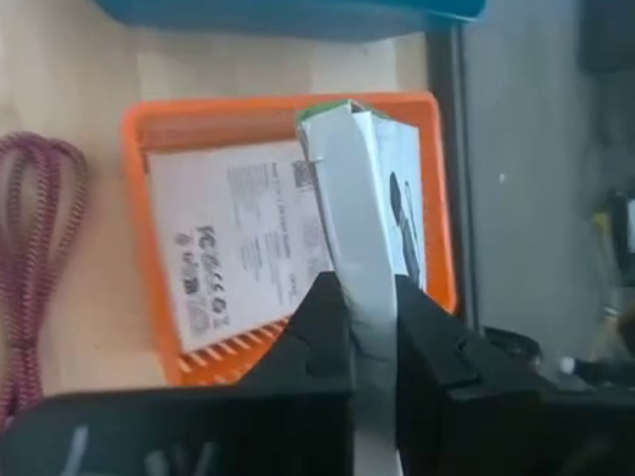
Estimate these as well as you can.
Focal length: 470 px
**distance from camera to the white printed card, in inches? A rough figure will do.**
3

**The spot at pixel 241,245 and the spot at pixel 486,383: which of them is farther from the lens?**
spot at pixel 241,245

